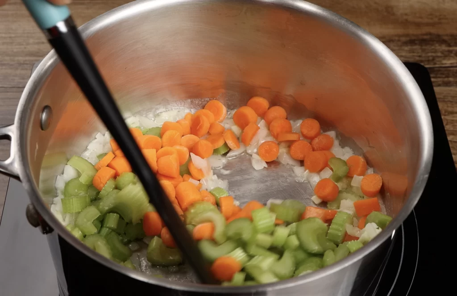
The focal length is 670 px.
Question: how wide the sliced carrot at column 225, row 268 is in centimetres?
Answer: 2 centimetres

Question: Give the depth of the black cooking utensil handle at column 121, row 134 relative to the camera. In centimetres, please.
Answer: 36 centimetres

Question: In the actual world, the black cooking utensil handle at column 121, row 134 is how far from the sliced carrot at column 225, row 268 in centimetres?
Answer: 13 centimetres

